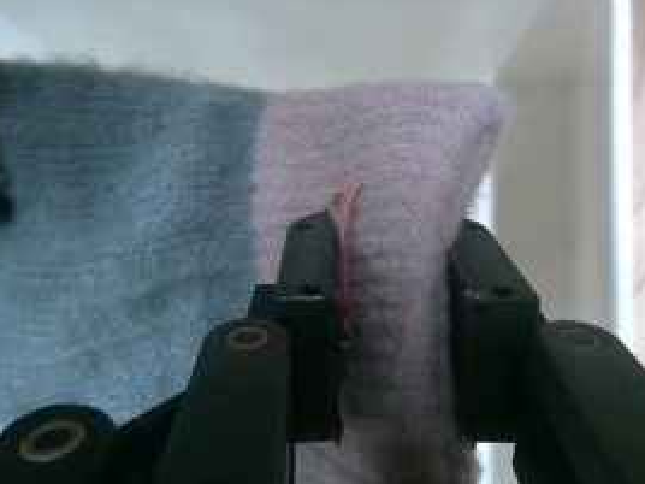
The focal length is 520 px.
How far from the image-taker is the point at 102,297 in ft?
0.427

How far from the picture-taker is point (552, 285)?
185mm

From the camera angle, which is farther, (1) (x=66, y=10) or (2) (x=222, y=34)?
(1) (x=66, y=10)

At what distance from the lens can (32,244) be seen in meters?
0.139

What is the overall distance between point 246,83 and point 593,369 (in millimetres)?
210

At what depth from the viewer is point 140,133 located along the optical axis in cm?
15.2

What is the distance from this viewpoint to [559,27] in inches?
7.39

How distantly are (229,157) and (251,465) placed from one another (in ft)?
0.336

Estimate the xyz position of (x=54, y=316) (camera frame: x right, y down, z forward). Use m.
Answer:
(-0.067, 0.019, 0.132)

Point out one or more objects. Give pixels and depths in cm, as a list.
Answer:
- pale pink cuff (391,179): 10.6 cm
- grey knitted glove (114,251): 13.4 cm

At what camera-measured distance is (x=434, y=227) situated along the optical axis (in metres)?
0.093

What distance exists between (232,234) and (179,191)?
0.020 meters

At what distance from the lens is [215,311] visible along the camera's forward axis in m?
0.125

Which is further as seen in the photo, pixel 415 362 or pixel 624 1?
pixel 624 1

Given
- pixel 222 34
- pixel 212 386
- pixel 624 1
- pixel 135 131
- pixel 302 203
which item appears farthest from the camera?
pixel 222 34

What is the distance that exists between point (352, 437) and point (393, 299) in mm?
25

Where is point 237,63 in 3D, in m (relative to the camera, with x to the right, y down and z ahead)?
(-0.040, -0.083, 0.245)

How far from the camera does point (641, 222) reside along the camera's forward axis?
0.174m
